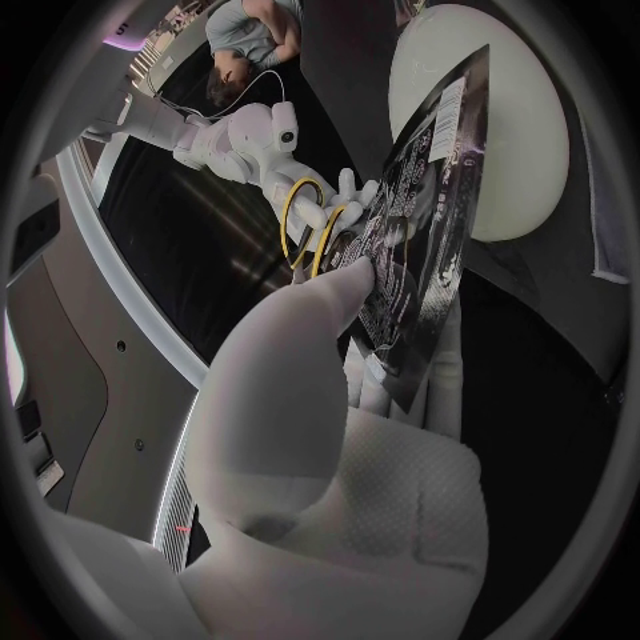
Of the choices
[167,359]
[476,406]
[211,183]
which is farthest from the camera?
[167,359]

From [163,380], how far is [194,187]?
116.8cm

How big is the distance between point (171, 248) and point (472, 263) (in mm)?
1652

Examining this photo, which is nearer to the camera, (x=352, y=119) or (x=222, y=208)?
(x=352, y=119)

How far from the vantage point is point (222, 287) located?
1.210 meters

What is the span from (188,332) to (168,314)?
23.6cm

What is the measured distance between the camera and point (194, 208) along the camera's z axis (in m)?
0.942

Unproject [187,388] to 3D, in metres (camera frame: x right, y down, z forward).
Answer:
(-1.131, 0.462, 1.227)

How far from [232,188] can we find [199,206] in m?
0.257

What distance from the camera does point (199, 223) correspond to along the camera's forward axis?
0.992m

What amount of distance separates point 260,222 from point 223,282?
1.491 feet

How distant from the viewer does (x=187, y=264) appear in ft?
3.621

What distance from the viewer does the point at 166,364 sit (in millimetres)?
1134

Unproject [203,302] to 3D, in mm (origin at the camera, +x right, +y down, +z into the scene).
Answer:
(-939, -116, 1246)

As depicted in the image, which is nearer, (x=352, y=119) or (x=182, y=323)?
(x=352, y=119)

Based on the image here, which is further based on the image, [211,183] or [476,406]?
[211,183]

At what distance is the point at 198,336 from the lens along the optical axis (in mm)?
1381

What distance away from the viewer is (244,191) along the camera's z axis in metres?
0.957

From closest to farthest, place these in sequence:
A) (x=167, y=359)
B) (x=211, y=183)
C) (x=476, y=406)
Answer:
1. (x=476, y=406)
2. (x=211, y=183)
3. (x=167, y=359)

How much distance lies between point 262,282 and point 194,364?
91.4 centimetres

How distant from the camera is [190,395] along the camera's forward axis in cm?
121.9

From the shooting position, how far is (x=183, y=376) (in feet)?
4.059

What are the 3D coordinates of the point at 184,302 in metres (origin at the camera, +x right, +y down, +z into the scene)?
(-1.130, -0.120, 1.231)
